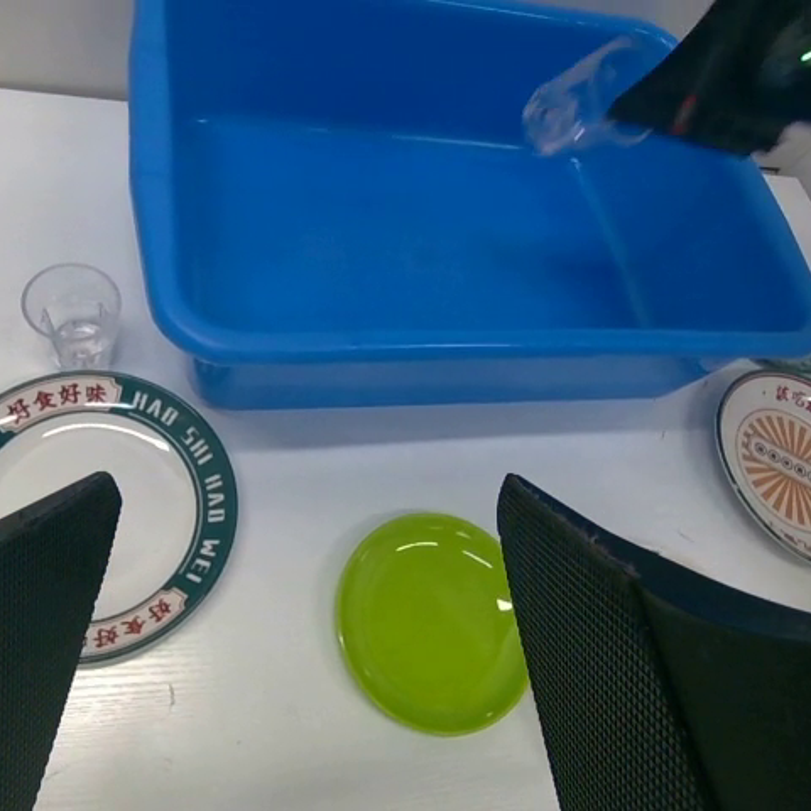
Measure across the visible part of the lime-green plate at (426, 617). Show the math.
True span: about 14.7 cm
Edge pixels: (403, 518), (450, 734)
Span in the image = sqrt((450 - 403)^2 + (734 - 518)^2) = 221 px
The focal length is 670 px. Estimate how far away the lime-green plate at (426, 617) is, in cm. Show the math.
Distance from the camera = focal length * true span / span in the image = 670 * 14.7 / 221 = 44.6 cm
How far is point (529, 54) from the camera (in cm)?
63.1
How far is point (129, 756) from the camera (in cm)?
39.8
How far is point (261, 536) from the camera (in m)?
0.475
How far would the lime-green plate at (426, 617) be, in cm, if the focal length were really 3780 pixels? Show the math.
Distance from the camera = focal length * true span / span in the image = 3780 * 14.7 / 221 = 251.4 cm
